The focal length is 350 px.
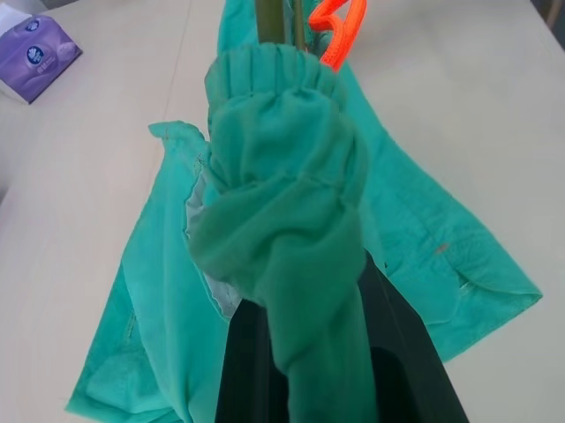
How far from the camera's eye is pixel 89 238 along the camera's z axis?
1.068 ft

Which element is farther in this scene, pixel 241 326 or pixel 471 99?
pixel 471 99

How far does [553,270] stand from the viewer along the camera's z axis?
194 millimetres

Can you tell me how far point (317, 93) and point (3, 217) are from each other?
0.451 m

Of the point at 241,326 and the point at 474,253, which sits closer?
the point at 241,326

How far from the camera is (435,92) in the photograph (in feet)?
0.924

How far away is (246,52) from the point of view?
7.5cm

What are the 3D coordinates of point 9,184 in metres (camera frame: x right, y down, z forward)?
(-0.332, -0.038, 0.416)

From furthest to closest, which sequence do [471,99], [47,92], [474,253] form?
[47,92]
[471,99]
[474,253]

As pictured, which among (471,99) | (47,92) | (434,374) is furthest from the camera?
(47,92)

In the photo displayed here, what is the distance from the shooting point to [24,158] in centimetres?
43.7

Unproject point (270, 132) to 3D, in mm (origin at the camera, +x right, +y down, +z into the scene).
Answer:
(-2, -16, 66)

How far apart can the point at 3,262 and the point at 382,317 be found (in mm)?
412

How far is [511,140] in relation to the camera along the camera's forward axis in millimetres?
242

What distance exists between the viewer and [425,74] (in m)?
0.294

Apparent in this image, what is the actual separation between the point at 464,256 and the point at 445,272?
14mm

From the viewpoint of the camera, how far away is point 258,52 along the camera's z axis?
0.074 m

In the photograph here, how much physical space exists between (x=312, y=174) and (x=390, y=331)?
0.106 ft

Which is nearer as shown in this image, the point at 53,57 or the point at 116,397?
the point at 116,397

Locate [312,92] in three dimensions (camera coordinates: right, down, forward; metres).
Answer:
(0.006, -0.025, 0.072)

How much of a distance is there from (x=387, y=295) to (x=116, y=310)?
0.235 metres

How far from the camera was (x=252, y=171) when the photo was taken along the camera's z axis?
6.6 cm

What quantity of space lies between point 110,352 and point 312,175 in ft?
0.738
